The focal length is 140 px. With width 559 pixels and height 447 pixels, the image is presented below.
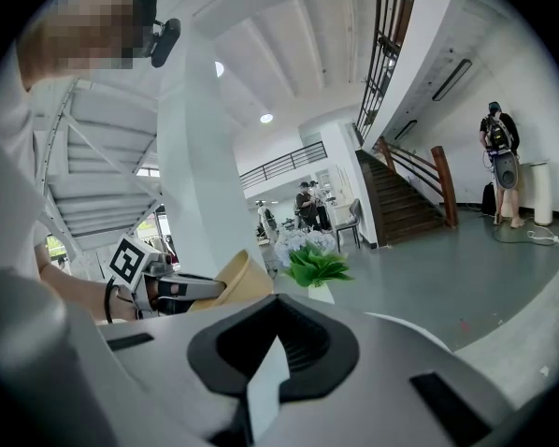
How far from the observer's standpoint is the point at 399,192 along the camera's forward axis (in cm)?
238.9

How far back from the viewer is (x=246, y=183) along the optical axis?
545.9cm

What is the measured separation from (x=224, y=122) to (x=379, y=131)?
4142 millimetres

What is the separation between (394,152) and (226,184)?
163.73 inches

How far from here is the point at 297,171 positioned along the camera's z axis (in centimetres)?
497.1

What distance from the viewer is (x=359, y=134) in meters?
4.263

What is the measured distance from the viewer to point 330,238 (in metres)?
0.351

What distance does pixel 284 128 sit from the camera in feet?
15.408

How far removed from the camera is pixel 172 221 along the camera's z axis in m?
0.423

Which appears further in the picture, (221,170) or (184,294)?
(221,170)

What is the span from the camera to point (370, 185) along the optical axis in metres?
1.811

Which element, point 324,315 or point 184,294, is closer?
point 324,315

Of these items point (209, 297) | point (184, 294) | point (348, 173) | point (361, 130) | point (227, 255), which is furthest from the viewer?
point (361, 130)

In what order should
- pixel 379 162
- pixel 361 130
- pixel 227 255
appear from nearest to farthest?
pixel 227 255 < pixel 379 162 < pixel 361 130

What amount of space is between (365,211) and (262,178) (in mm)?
4244

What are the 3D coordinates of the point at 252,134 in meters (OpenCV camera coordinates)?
(-1.001, -3.391, 4.788)

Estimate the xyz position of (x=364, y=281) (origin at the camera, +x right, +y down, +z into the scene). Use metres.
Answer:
(0.891, 0.614, 1.304)

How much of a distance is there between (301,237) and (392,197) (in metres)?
3.024

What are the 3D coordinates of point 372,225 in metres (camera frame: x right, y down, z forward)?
(1.389, 0.035, 1.900)

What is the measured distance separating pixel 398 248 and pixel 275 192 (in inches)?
169.69

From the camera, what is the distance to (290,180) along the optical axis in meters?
5.080

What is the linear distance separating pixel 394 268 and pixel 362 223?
3.490 feet

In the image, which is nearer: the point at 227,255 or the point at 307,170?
the point at 227,255
